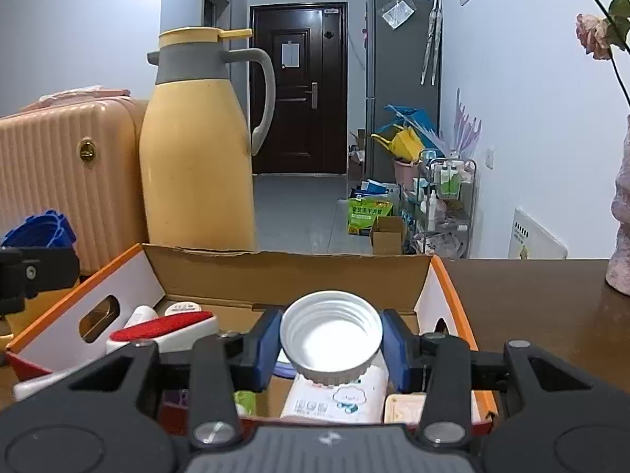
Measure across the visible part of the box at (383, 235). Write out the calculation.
Real size ≈ 18.3 cm
Edge pixels: (370, 235), (404, 235)
Size in pixels = 404 - 370 = 34 px
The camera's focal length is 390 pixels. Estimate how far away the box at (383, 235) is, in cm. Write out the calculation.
Distance from the camera = focal length × real size / size in pixels = 390 × 18.3 / 34 = 209.9 cm
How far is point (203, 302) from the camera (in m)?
0.418
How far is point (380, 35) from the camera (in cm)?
263.8
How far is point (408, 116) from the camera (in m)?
2.419
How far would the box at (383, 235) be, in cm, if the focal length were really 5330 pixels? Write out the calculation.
Distance from the camera = focal length × real size / size in pixels = 5330 × 18.3 / 34 = 2868.8 cm
